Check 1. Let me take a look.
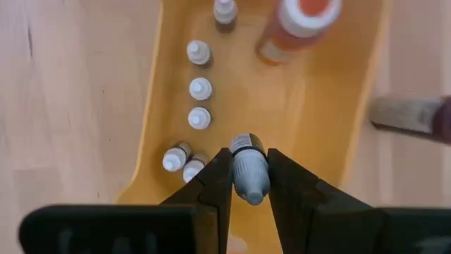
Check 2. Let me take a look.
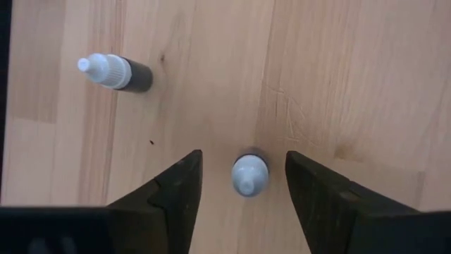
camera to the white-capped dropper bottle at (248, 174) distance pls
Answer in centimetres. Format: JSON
{"result_cm": 9.5}
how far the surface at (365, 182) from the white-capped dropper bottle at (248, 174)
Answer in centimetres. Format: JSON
{"result_cm": 7.9}
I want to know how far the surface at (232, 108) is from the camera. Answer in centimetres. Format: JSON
{"result_cm": 14.0}
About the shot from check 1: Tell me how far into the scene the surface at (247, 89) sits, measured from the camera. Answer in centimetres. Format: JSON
{"result_cm": 21.3}
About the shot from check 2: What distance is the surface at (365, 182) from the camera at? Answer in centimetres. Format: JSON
{"result_cm": 12.9}
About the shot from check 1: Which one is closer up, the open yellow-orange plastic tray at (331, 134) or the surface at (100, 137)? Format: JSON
{"result": "open yellow-orange plastic tray at (331, 134)"}
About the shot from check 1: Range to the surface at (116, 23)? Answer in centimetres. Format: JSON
{"result_cm": 21.0}
